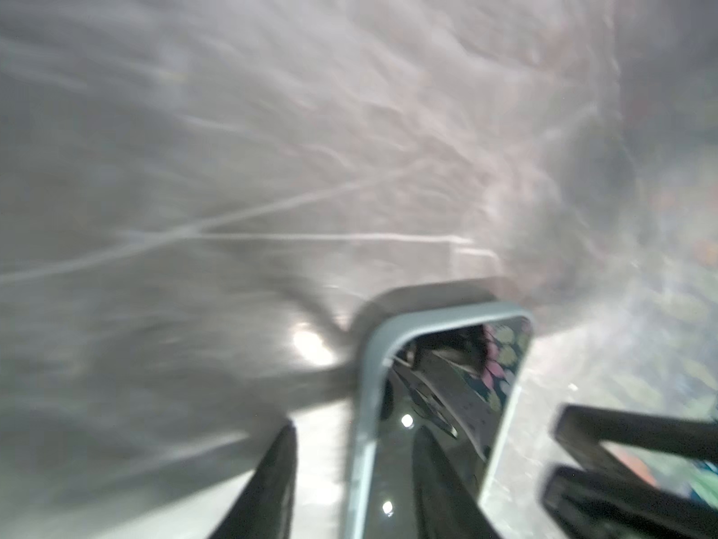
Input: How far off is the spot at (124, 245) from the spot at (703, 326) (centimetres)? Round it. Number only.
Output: 44
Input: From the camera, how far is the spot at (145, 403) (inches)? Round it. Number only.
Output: 3
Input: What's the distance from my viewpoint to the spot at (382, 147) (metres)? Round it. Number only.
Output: 0.08
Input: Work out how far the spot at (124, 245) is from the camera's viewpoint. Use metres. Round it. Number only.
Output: 0.06
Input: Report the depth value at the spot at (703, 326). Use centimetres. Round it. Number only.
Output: 29
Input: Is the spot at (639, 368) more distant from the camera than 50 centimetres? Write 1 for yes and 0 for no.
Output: 0
